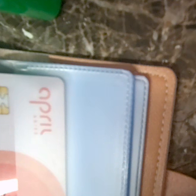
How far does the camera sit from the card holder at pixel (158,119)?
0.078 m
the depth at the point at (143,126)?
0.079 m
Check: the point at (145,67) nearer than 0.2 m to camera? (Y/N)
Y
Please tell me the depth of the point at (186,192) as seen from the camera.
0.077 m
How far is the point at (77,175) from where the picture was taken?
0.088 m
